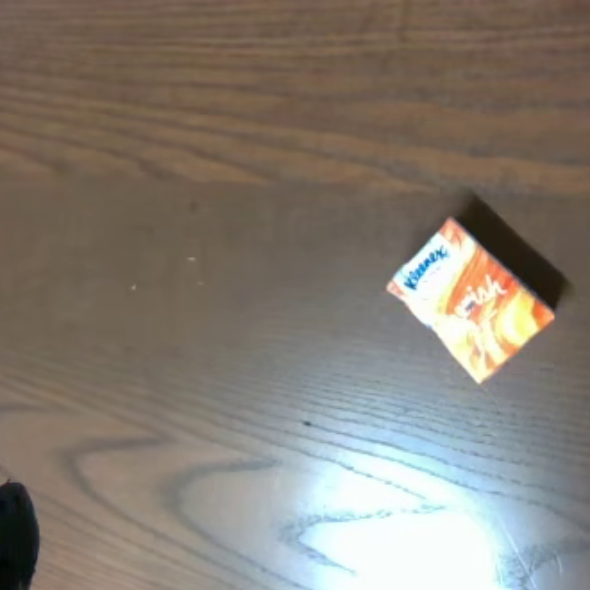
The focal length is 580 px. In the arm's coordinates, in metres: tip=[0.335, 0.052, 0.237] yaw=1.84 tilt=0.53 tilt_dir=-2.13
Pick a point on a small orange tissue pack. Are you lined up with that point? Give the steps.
Small orange tissue pack: at (458, 288)
Spot straight below the gripper: (477, 370)
Offset right in the image ~ -0.009 m
Offset up in the image ~ 0.041 m
Image right, in the arm's axes = (cos(yaw), sin(yaw)) = (cos(1.84), sin(1.84)) = (-0.266, 0.964)
Image up, in the arm's axes = (-sin(yaw), cos(yaw)) = (-0.964, -0.266)
Move = offset right * image right + offset up * image up = -0.009 * (-0.266, 0.964) + 0.041 * (-0.964, -0.266) = (-0.037, -0.020) m
New position = tip + move = (0.335, 0.052) + (-0.037, -0.020) = (0.298, 0.032) m
Distance to move = sqrt((-0.037)**2 + (-0.020)**2) = 0.042 m
Lined up (within 0.02 m)? 0.042 >= 0.02, so no
